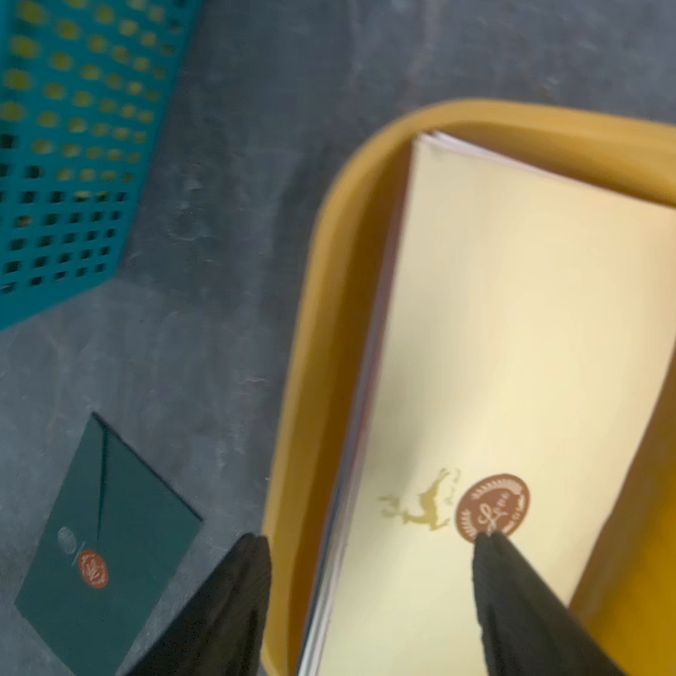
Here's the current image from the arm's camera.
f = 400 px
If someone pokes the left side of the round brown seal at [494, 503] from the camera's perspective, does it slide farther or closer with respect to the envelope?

Farther

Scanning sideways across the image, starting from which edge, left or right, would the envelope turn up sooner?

Left

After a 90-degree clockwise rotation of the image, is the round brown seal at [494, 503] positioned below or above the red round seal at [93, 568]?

Below

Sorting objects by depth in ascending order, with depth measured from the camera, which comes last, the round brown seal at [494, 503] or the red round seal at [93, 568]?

The red round seal

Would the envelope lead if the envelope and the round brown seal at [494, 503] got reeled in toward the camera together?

No

